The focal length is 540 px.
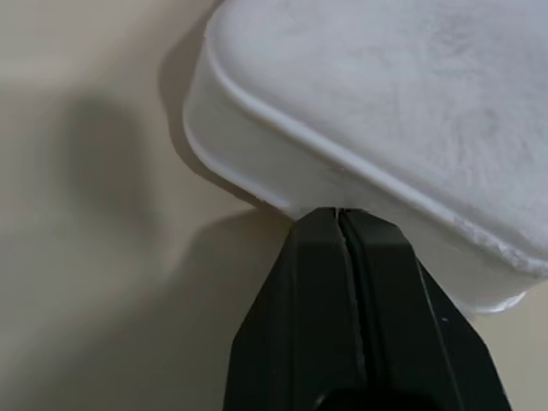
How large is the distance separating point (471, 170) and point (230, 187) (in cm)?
4.6

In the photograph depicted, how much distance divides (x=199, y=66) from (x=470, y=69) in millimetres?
52

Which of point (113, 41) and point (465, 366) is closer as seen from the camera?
point (465, 366)

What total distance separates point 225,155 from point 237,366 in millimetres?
44

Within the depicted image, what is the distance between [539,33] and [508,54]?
1.3 centimetres

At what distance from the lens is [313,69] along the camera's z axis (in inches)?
3.54

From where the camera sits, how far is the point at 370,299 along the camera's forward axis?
6.6cm

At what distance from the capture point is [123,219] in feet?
0.327

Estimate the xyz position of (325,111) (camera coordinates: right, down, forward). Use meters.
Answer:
(0.008, -0.015, 0.087)

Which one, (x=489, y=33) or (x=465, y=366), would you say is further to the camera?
(x=489, y=33)

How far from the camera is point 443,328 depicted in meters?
0.064

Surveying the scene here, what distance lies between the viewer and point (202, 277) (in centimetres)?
9.9

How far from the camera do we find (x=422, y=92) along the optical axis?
9.5 cm

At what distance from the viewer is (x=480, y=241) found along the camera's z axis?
0.088m

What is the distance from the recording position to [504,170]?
0.302 feet

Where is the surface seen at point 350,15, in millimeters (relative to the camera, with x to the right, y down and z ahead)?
(14, -35, 99)

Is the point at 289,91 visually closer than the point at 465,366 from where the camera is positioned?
No

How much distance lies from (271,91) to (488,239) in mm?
43

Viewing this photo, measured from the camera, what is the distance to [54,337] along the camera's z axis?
0.087 metres

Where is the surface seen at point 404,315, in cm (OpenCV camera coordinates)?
(1.5, 1.3, 6.3)

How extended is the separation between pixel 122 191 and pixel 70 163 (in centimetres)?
1.1
